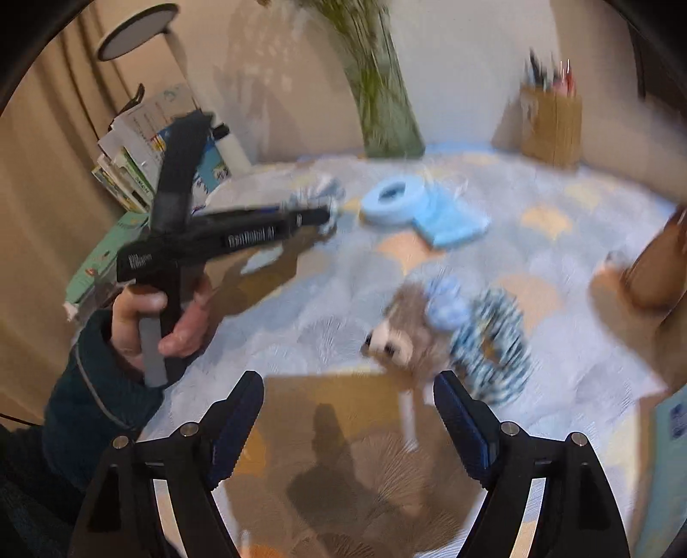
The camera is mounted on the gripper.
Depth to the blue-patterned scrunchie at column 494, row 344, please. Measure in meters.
0.143 m
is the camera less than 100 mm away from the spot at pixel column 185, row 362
No
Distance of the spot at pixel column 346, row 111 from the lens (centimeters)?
37.3 cm
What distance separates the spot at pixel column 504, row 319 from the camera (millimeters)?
144 mm
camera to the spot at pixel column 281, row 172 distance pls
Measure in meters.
0.421 m
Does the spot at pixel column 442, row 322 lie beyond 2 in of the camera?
Yes
